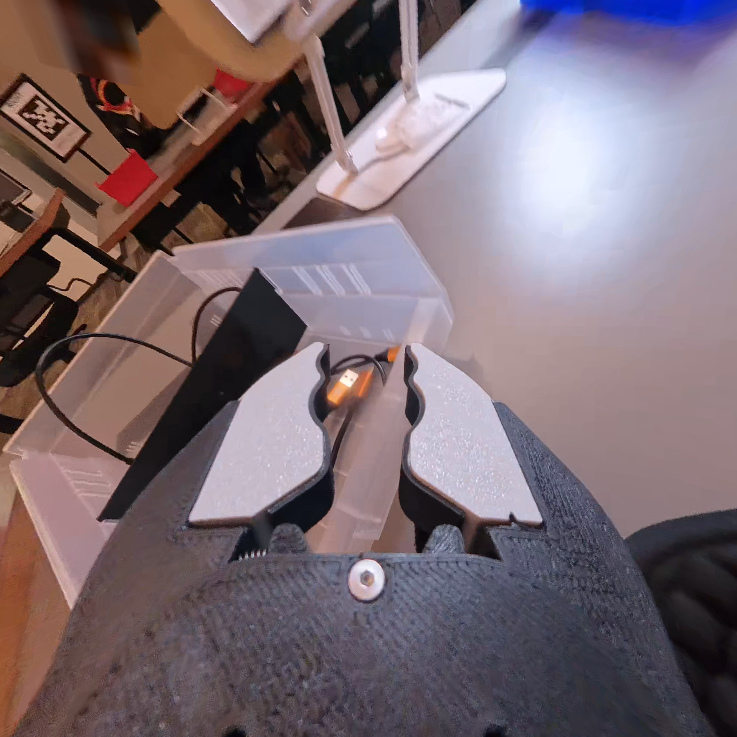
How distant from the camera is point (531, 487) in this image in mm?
69

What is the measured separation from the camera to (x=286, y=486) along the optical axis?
69 mm

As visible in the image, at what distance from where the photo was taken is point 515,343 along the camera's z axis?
203 mm

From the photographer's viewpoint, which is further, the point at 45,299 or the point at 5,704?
the point at 45,299

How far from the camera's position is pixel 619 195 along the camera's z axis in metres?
0.218

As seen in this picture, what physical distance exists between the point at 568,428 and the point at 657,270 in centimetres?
11.2

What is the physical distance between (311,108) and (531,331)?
7.038 feet

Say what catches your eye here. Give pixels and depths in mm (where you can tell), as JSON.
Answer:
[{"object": "black cable", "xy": [64, 418]}, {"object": "clear plastic bin", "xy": [359, 287]}, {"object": "orange USB plug", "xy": [351, 385], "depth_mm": 238}, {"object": "black divider", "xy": [223, 382], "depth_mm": 236}]

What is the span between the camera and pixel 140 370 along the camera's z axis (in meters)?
0.316

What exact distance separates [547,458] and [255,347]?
228 millimetres

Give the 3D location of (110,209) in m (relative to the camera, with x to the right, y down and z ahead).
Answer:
(-1.205, -0.744, 1.445)

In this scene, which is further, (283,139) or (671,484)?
(283,139)

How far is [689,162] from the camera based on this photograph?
0.674ft

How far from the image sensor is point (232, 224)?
5.969 feet

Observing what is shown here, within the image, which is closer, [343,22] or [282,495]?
[282,495]

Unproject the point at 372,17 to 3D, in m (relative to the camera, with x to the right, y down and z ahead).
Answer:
(0.020, -1.963, 1.731)

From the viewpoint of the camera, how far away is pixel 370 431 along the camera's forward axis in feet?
0.536

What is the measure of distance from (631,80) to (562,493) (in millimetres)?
380
